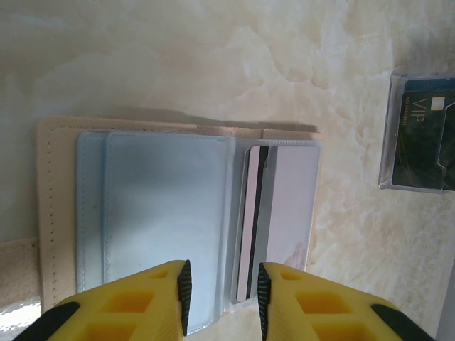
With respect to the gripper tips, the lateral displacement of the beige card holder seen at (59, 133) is 6 centimetres to the left.
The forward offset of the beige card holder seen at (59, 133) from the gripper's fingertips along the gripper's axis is 2 centimetres.
